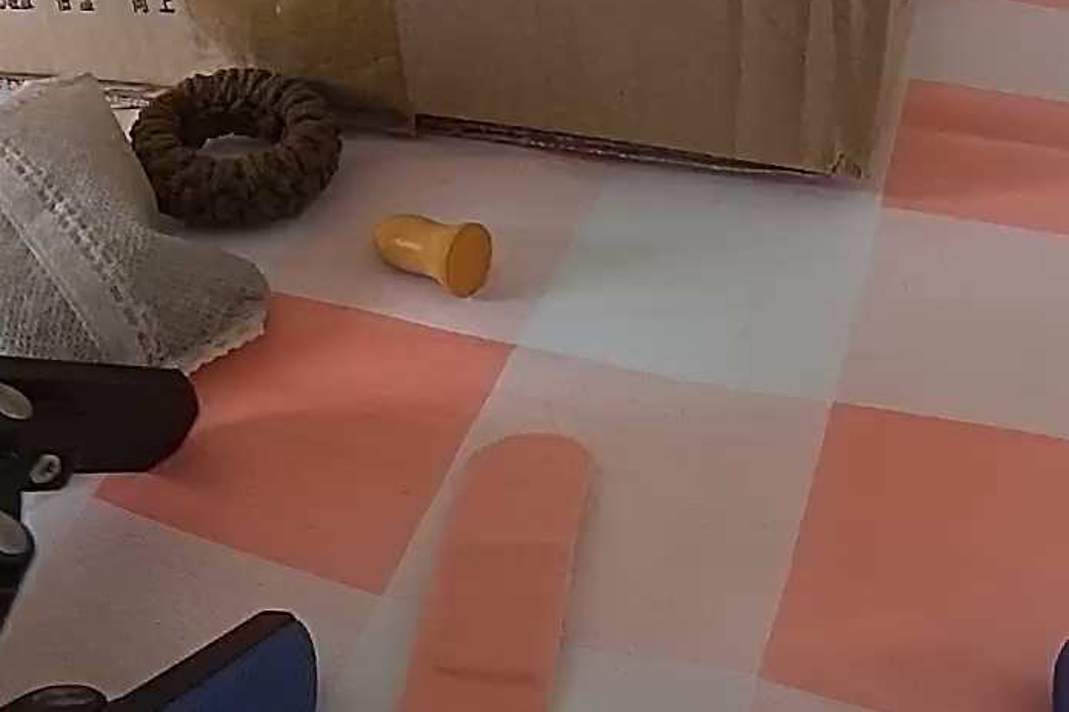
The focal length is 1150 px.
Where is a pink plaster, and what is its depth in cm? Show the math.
Pixel: (492, 623)
Edges: (414, 613), (564, 640)
Size in the image = √((564 − 414)² + (640 − 613)²) = 152 px
Real size ≈ 2.1 cm
Depth = focal length × real size ÷ size in the image = 1150 × 2.1 ÷ 152 = 15.9 cm
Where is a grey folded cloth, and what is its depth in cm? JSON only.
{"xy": [66, 254], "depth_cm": 16.7}
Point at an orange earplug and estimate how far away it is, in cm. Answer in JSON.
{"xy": [436, 249], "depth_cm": 19.8}
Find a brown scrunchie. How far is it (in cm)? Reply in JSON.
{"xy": [239, 149], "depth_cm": 22.4}
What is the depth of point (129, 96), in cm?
24.7
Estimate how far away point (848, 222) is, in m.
0.219
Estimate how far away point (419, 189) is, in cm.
22.3
